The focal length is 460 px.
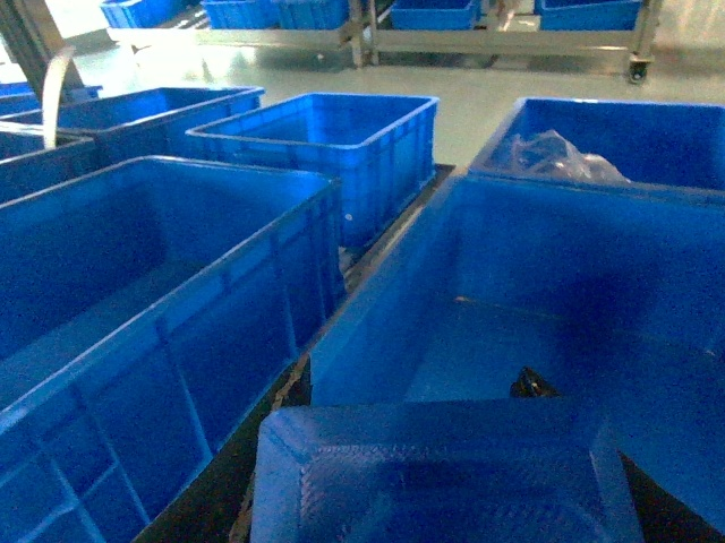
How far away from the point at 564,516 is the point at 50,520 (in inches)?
11.84

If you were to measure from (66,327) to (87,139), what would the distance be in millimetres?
352

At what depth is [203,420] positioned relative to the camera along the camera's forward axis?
1.194 ft

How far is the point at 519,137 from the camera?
76.1cm

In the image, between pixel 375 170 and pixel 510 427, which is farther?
pixel 375 170

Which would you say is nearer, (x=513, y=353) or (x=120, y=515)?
(x=120, y=515)

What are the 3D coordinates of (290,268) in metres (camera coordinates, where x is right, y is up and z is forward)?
(-0.082, 0.012, 0.457)

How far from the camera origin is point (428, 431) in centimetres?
6.4

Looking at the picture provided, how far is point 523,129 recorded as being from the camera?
840mm

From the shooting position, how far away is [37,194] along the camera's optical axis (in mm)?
506

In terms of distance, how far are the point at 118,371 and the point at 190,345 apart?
64 millimetres

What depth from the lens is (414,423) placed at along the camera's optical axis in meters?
0.07

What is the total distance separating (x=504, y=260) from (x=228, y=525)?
49.7cm

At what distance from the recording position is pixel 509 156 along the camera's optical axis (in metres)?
0.69

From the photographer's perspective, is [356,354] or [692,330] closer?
[356,354]

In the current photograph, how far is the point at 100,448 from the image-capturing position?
0.27 meters

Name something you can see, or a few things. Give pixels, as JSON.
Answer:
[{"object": "blue bin", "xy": [545, 284]}]

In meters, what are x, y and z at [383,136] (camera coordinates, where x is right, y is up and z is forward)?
(0.016, 0.219, 0.689)
